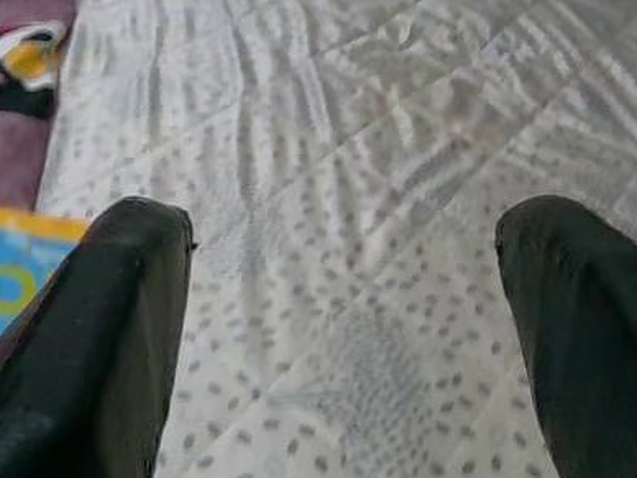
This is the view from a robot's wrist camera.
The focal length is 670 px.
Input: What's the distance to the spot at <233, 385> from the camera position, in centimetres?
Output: Approximately 36.1 cm.
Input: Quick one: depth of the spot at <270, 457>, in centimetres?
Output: The depth is 33.9 cm.
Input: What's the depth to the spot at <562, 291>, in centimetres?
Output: It's roughly 8.5 cm from the lens.
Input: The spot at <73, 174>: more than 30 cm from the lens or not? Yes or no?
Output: Yes
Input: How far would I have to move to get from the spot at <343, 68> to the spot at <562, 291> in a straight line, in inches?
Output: About 21.0 in apart.
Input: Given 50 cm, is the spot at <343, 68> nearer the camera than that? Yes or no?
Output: No
